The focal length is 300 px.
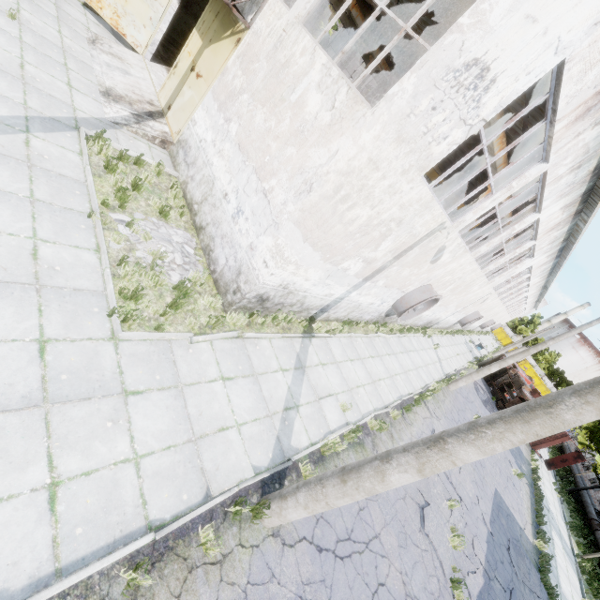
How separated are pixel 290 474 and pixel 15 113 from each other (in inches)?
383

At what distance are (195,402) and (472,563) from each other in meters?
10.3

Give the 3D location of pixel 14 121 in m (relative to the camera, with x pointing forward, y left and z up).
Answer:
(6.34, 6.03, 3.77)

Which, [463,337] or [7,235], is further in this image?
[463,337]

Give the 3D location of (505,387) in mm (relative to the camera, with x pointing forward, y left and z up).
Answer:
(27547, -18895, -8049)

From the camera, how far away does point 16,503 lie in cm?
340

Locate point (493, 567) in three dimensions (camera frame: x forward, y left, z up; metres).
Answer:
(10.29, -6.64, -9.18)

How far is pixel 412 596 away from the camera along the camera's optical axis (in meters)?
6.94

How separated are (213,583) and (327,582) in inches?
98.1

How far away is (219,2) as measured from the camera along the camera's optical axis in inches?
361

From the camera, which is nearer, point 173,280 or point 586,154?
point 173,280

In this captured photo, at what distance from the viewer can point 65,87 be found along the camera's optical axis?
8.18 m

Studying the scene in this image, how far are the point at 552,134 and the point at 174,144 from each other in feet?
34.4

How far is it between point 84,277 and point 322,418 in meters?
6.41

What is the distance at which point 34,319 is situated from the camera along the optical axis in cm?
455

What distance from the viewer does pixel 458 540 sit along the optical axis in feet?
30.0

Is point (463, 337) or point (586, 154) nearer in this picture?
point (586, 154)

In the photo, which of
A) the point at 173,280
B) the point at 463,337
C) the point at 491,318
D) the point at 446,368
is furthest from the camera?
the point at 491,318

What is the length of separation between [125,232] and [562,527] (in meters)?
30.0

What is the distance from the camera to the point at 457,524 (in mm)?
10195

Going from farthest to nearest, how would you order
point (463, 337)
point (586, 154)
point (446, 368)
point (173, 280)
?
point (463, 337), point (446, 368), point (586, 154), point (173, 280)

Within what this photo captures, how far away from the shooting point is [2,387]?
152 inches

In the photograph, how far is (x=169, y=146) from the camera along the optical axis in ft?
33.2
